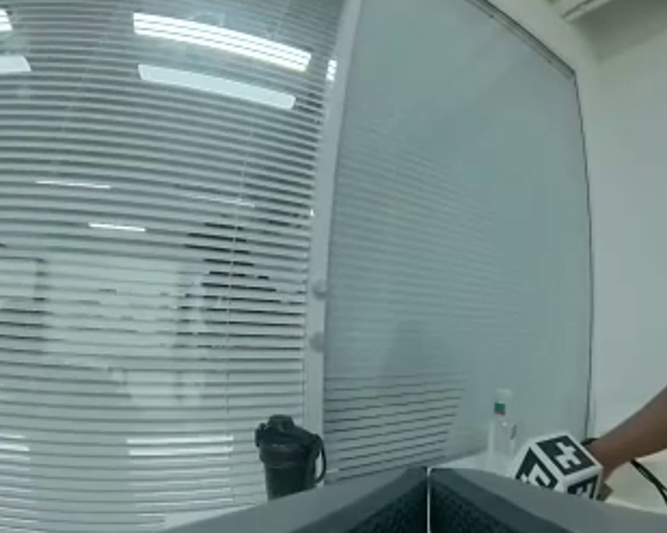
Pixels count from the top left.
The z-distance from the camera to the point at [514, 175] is 95 centimetres.
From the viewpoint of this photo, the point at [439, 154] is 85 centimetres away.
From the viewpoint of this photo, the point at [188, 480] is 56 centimetres away.
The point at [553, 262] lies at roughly 97 centimetres from the camera.
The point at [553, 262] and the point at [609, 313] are 43 centimetres apart.
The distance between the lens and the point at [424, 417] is 73 centimetres.
